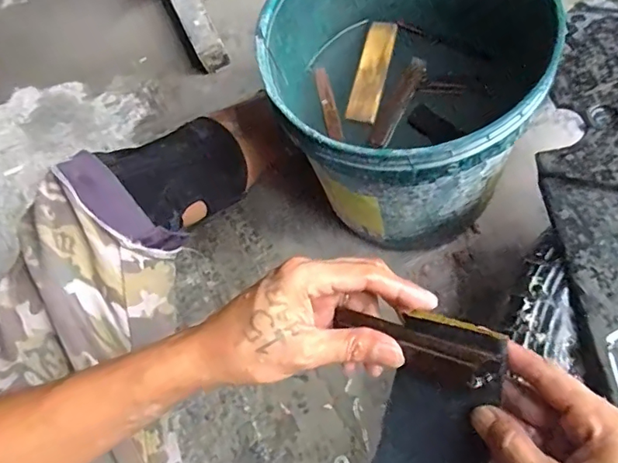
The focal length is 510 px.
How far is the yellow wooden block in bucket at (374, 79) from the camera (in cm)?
64.9
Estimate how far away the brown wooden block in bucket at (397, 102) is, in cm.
63.0
